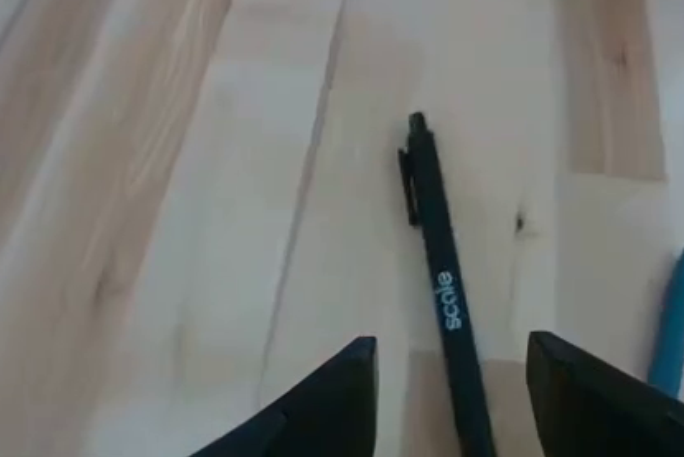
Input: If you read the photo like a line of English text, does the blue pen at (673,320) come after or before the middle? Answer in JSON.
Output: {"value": "after"}
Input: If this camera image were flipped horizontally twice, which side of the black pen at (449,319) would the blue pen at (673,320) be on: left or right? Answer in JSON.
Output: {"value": "right"}
